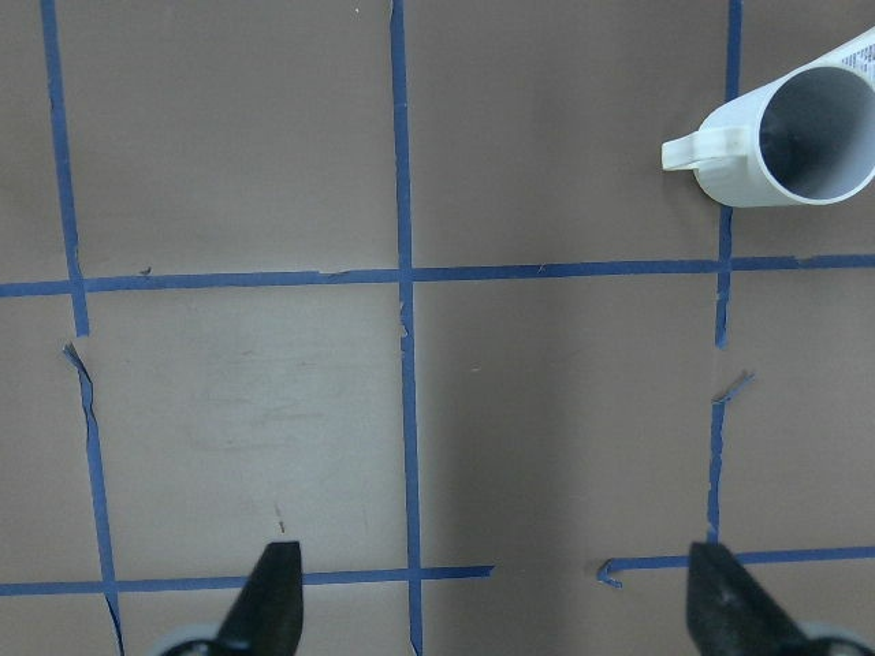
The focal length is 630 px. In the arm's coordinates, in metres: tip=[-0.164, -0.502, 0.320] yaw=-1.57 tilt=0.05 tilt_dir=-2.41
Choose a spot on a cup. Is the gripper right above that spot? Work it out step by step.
Cup: at (790, 142)
Where the gripper would land: (444, 346)
Gap right in the picture ~ 0.251 m
Gap up in the picture ~ 0.148 m
Picture right, in the arm's axes = (cos(yaw), sin(yaw)) = (cos(-1.57), sin(-1.57)) = (0.001, -1.000)
Picture up, in the arm's axes = (-sin(yaw), cos(yaw)) = (1.000, 0.001)
Move = gap right * picture right + gap up * picture up = 0.251 * (0.001, -1.000) + 0.148 * (1.000, 0.001) = (0.148, -0.251) m
Goal = tip + move = (-0.164, -0.502) + (0.148, -0.251) = (-0.016, -0.753) m
Distance to move = sqrt(0.148**2 + (-0.251)**2) = 0.291 m
Lined up (within 0.02 m)? 0.291 >= 0.02, so no
